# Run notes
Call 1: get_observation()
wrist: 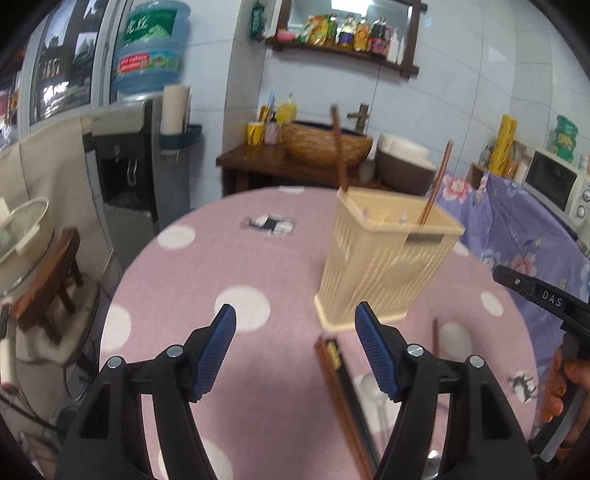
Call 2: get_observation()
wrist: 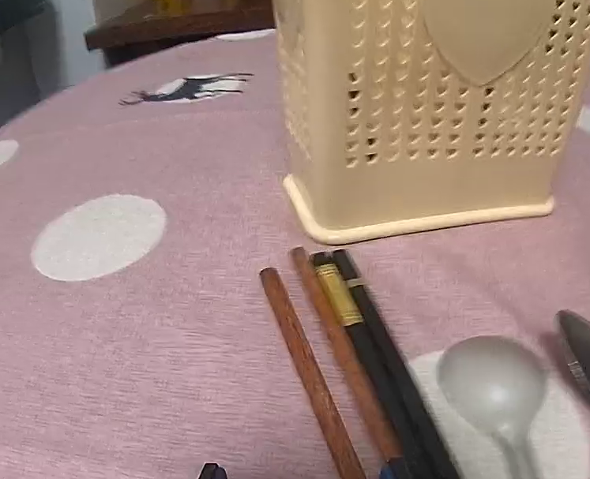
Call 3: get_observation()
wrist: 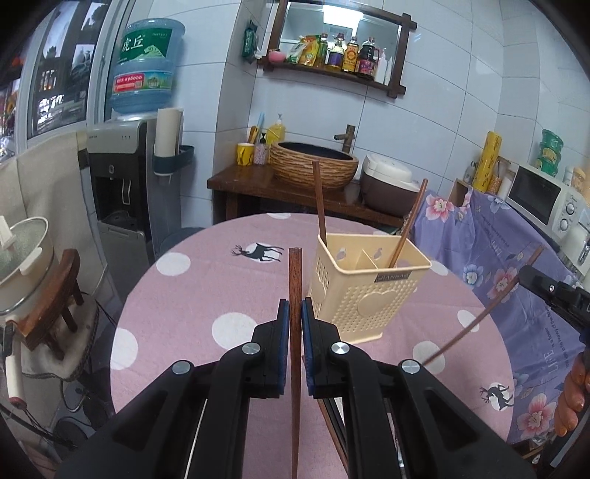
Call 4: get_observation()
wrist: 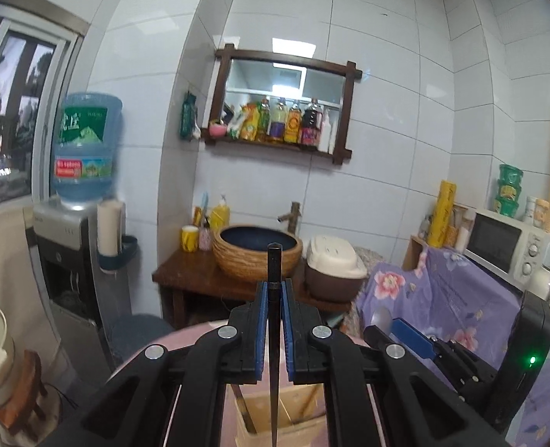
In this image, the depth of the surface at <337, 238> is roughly 1012 mm.
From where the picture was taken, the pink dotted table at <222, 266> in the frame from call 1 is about 328 mm away.
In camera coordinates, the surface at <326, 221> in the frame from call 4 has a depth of 1253 mm.
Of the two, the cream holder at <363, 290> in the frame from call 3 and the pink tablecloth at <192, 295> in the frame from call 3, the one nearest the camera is the cream holder.
